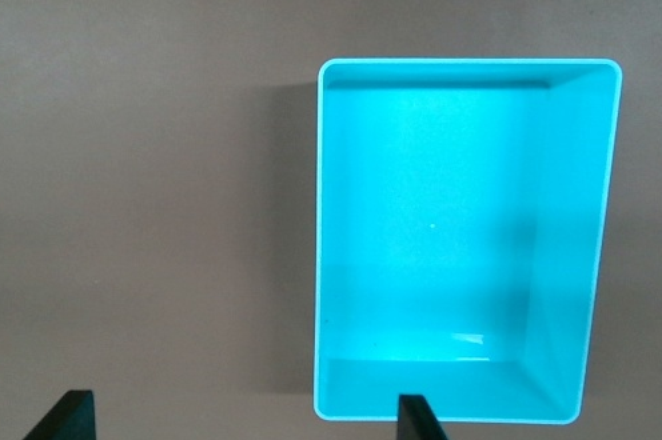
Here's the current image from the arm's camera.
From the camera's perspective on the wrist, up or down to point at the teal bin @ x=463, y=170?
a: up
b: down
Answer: a
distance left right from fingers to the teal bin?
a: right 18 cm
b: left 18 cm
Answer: a
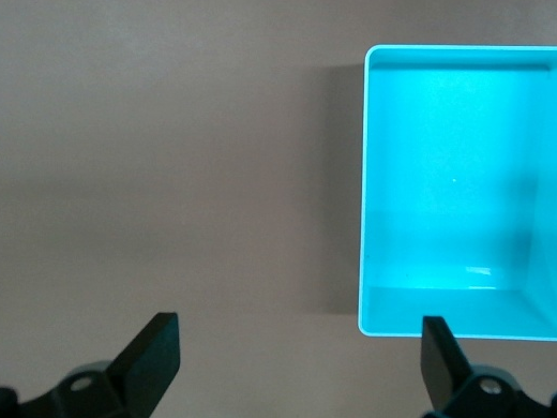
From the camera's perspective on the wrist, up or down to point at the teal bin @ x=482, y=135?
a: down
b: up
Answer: b
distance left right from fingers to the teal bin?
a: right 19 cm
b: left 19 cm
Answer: a
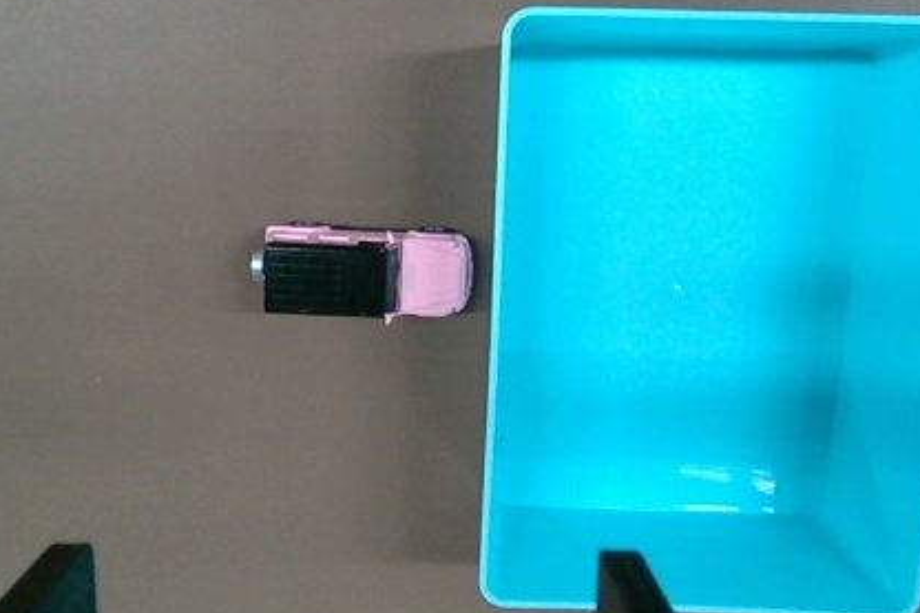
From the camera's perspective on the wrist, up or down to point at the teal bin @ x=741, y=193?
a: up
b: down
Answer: a
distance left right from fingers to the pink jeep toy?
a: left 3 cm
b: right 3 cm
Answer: a
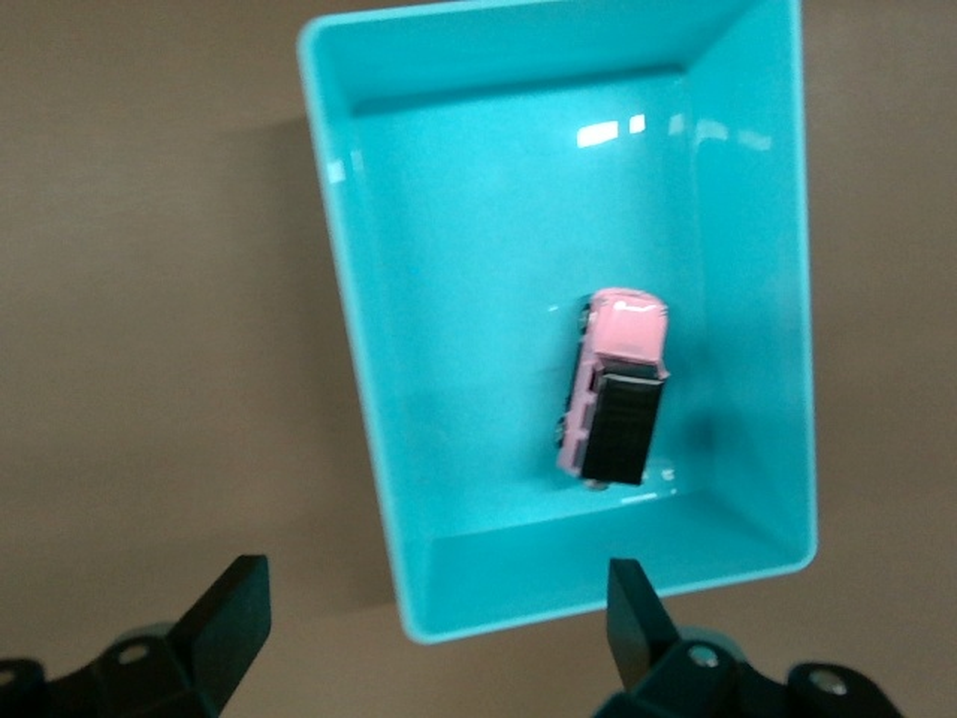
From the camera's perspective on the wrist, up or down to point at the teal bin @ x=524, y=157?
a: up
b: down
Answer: a
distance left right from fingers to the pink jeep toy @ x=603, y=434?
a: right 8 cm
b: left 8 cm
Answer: a
